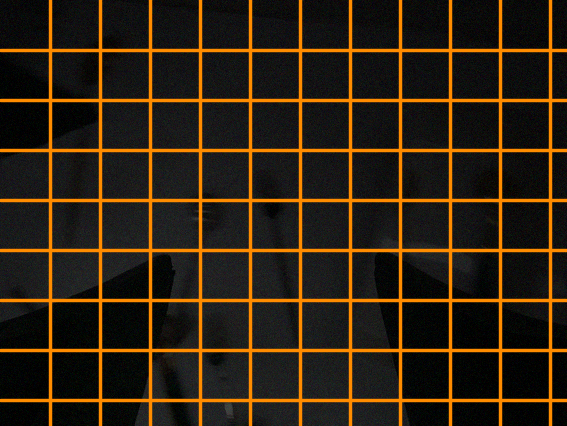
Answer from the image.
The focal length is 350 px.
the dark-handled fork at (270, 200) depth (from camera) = 44.6 cm
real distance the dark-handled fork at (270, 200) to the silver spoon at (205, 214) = 8.5 cm
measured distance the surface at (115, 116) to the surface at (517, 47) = 55.6 cm
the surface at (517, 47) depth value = 42.5 cm
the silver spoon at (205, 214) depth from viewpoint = 44.5 cm
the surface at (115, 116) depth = 52.8 cm
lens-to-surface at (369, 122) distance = 44.3 cm
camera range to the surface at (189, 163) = 48.6 cm
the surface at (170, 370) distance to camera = 42.9 cm
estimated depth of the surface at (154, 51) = 53.7 cm
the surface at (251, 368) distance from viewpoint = 41.3 cm
